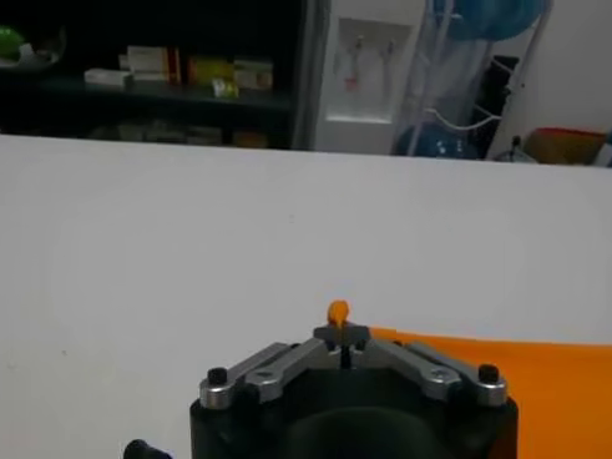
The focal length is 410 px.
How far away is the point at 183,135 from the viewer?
5.462 ft

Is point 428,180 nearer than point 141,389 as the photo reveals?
No

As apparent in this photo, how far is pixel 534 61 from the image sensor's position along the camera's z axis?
1.722m

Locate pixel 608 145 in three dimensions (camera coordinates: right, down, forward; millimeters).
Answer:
(1321, -366, 1746)

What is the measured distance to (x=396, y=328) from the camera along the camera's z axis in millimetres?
258

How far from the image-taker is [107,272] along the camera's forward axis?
27.3cm

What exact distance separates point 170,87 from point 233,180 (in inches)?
49.47

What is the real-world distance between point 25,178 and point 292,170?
230 mm

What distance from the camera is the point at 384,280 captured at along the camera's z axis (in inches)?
11.57

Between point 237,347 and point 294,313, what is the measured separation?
0.043 m

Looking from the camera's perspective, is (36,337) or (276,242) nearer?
(36,337)

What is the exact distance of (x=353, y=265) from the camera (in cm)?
30.3

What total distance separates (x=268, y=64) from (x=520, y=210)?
133.1cm

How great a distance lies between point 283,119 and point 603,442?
162.4cm

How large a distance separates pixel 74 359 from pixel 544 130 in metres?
2.147

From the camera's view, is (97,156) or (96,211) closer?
(96,211)

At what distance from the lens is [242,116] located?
1.697 meters

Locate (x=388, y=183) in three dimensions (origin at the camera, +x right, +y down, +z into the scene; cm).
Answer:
(8.2, -4.5, 40.8)

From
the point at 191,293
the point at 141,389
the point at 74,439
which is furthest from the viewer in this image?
the point at 191,293

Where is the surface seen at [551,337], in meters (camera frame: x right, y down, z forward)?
(0.163, 0.071, 0.265)

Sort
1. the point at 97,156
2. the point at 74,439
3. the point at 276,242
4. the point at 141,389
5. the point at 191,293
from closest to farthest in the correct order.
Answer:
the point at 74,439 → the point at 141,389 → the point at 191,293 → the point at 276,242 → the point at 97,156

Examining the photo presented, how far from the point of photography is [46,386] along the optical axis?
20.6cm

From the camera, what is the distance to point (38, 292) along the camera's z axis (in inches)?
9.97
